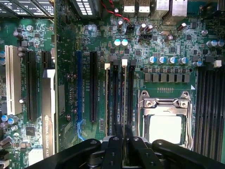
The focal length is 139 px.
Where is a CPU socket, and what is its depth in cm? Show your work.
Position in the image: (165, 121)
Endpoints: (138, 119), (191, 120)
Size in pixels = sqrt((191 - 138)^2 + (120 - 119)^2) = 53 px
True size: about 7.2 cm
Distance from the camera = focal length * true size / size in pixels = 139 * 7.2 / 53 = 18.9 cm
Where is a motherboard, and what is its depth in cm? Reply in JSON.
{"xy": [165, 42], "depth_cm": 18.1}
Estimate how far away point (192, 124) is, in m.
0.19
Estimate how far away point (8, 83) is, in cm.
16.7
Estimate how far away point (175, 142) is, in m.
0.18
